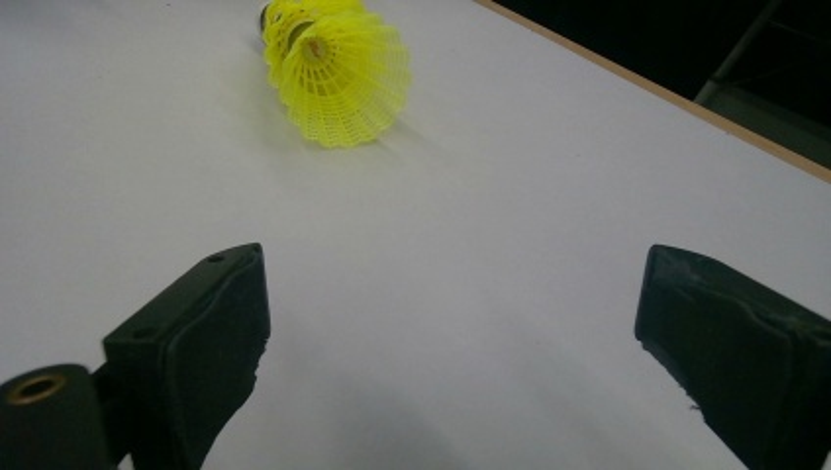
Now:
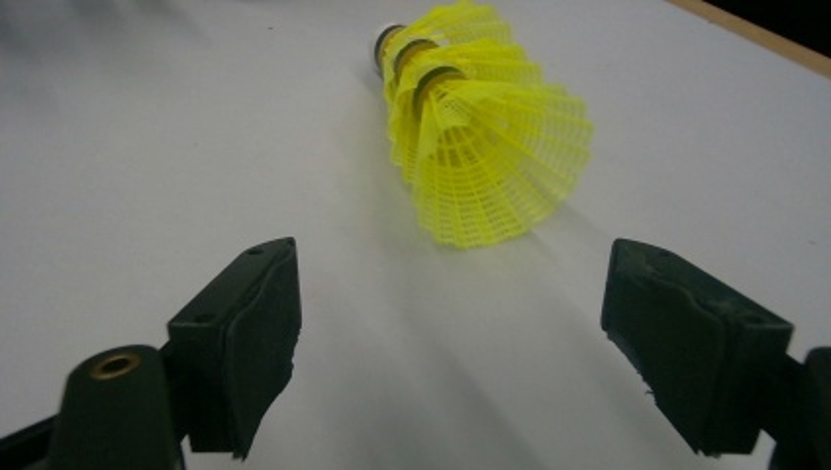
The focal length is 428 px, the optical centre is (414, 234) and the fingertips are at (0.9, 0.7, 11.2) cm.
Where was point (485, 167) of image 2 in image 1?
[345, 96]
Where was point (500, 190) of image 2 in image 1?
[356, 112]
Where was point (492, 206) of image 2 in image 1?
[350, 123]
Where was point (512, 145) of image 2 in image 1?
[364, 80]
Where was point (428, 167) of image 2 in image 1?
[298, 88]
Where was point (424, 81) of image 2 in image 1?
[295, 34]
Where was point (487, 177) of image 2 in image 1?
[346, 103]
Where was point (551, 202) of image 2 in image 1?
[391, 116]
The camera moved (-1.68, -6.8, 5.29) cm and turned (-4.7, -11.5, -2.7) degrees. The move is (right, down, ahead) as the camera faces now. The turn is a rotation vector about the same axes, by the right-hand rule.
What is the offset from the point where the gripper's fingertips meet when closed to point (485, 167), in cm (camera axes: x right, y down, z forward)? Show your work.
Match in image 1: (345, 96)
Lens distortion: small
With the camera's turn undone = (345, 96) rotated by (4.7, 11.5, 2.7) degrees = (438, 57)
Shift in y = 57 - 167 = -110 px
Pixels from centre = 57 - 234 = -177 px
Depth = (focal length · move down - pixels from centre · move ahead) / shift = (428 · (-6.8) - (-177) · 5.29) / (-110) = (-2910.4 - (-936.33)) / (-110) = -1974.07 / (-110) = 17.9 cm
Right of the camera = (x - centre x) · depth / focal length = (485 - 414) · 17.9 / 428 = 3.0 cm
Down from the camera = (y - centre y) · depth / focal length = (167 - 234) · 17.9 / 428 = -2.8 cm
From the fingertips = (right, down, depth) - fingertips = (3.0, -2.8, 17.9) - (0.9, 0.7, 11.2) = (2.1, -3.5, 6.7) cm
If I closed now, would that point be between the fingertips? no
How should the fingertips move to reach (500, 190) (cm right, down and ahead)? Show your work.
Match in image 1: (356, 112)
Lens distortion: small
With the camera's turn undone = (356, 112) rotated by (4.7, 11.5, 2.7) degrees = (449, 73)
Shift in y = 73 - 190 = -117 px
Pixels from centre = 73 - 234 = -161 px
Depth = (focal length · move down - pixels from centre · move ahead) / shift = (428 · (-6.8) - (-161) · 5.29) / (-117) = (-2910.4 - (-851.69)) / (-117) = -2058.71 / (-117) = 17.6 cm
Right of the camera = (x - centre x) · depth / focal length = (500 - 414) · 17.6 / 428 = 3.5 cm
Down from the camera = (y - centre y) · depth / focal length = (190 - 234) · 17.6 / 428 = -1.8 cm
From the fingertips = (right, down, depth) - fingertips = (3.5, -1.8, 17.6) - (0.9, 0.7, 11.2) = (2.6, -2.5, 6.4) cm
If I closed now, would that point be between the fingertips? no
